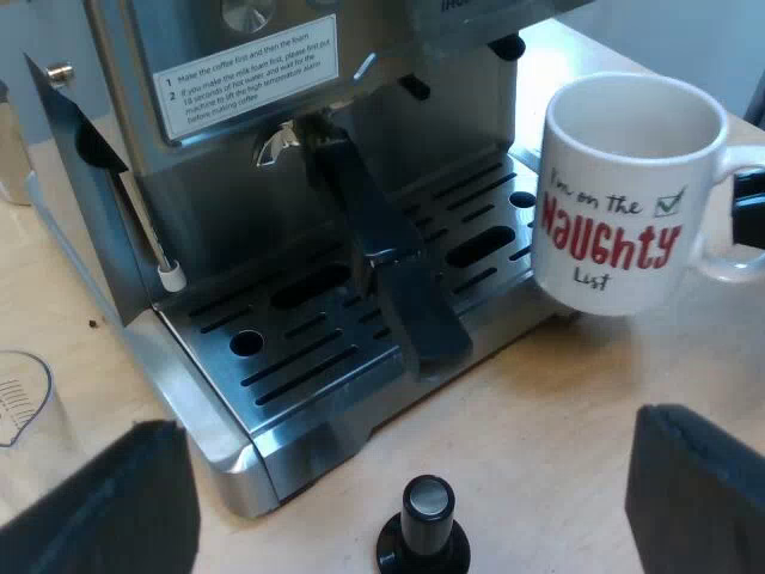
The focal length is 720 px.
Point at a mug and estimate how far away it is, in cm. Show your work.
Pixel: (593, 260)
Opposite edges: (648, 74), (648, 306)
Size in the image = 306 − 74 = 232 px
Real size ≈ 12.4 cm
Depth = focal length × real size ÷ size in the image = 720 × 12.4 ÷ 232 = 38.5 cm
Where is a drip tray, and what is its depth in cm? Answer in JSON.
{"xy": [301, 358], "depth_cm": 41.0}
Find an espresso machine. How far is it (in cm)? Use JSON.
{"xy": [282, 191], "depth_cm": 43.8}
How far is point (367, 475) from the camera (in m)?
0.423
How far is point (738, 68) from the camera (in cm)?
126.3
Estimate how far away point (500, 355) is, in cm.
48.5
